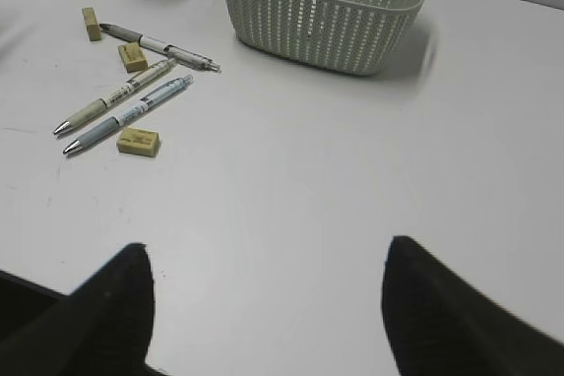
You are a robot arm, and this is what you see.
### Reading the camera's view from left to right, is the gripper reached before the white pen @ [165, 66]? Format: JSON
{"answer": "no"}

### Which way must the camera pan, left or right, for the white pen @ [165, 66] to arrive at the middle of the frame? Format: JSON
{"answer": "left"}

